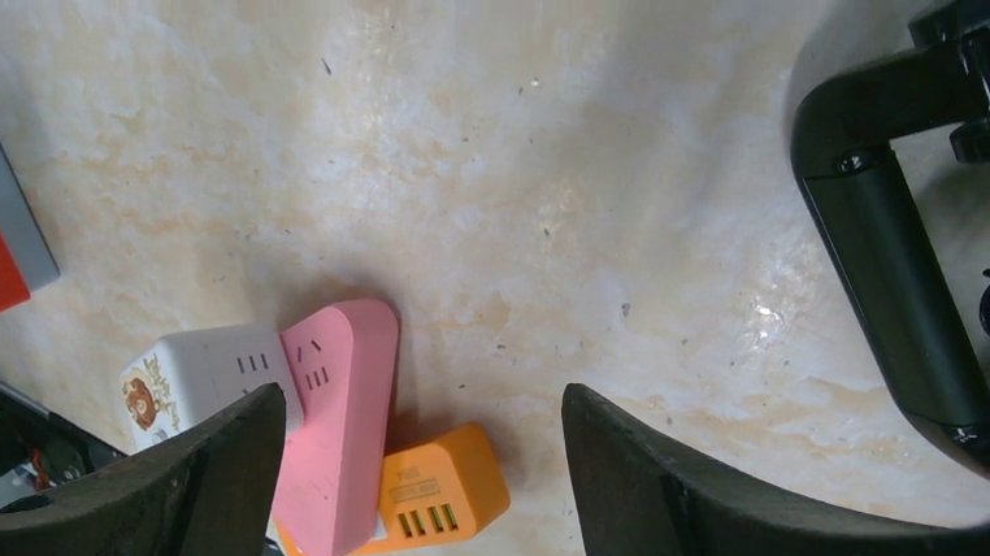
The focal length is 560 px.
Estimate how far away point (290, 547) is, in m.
0.334
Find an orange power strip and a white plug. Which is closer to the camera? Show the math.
Orange power strip: pixel (444, 499), depth: about 26.9 cm
White plug: pixel (203, 366), depth: about 24.0 cm
Comparison: 24.0 < 26.9
Closer: white plug
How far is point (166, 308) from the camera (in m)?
0.357
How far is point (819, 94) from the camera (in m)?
0.150
